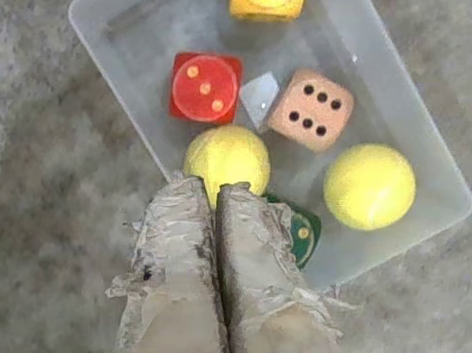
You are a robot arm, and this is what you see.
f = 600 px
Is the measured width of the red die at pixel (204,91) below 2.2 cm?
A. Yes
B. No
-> B. No
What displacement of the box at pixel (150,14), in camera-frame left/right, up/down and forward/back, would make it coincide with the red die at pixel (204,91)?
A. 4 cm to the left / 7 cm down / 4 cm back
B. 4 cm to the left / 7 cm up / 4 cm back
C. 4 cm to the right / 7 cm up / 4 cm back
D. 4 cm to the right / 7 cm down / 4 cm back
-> D. 4 cm to the right / 7 cm down / 4 cm back
